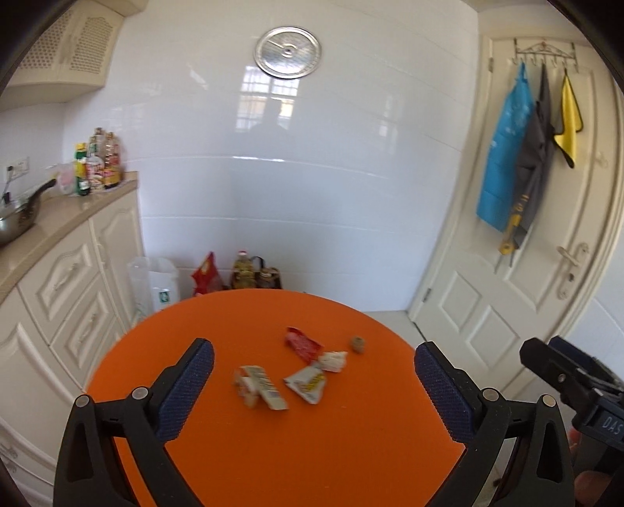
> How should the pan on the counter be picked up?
It should be grasped firmly by its dark handle and kept level while it is lifted.
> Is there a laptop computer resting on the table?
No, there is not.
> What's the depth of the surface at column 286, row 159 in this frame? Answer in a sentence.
The surface at column 286, row 159 has a depth from the camera of 1.092 meters.
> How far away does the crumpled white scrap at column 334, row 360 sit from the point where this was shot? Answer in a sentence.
The crumpled white scrap at column 334, row 360 lies at roughly 0.420 meters from the camera.
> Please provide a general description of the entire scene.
The photo shows a kitchen area with a rounded orange table holding several crumpled wrappers and scraps, with two dark gripper jaws in the foreground. Pale cabinets and a counter with bottles and a pan stand on the left, while a white door with hanging items is on the right. A round silver-coloured object is mounted on the white wall at the back.
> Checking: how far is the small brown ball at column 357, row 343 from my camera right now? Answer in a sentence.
The camera sees the small brown ball at column 357, row 343 at a depth of 0.468 meters.
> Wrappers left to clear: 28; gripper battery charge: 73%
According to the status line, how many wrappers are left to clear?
There are 28 wrappers left to clear.
